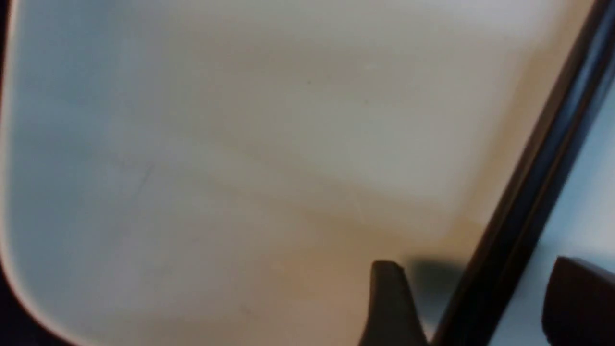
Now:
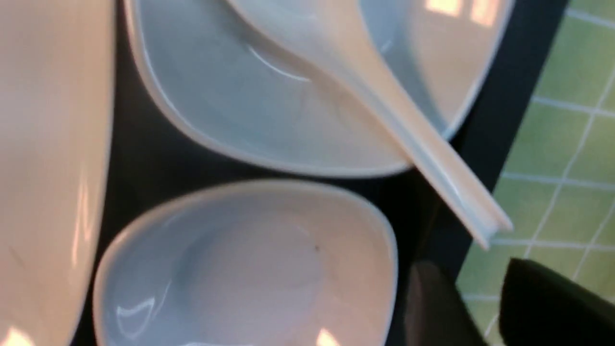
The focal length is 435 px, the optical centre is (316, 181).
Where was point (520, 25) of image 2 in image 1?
out of view
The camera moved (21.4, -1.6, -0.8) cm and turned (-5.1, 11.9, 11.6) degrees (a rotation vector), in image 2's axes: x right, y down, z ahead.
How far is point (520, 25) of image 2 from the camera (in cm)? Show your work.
Match in image 1: out of view, so can't triangulate
Estimated depth ≈ 16.7 cm
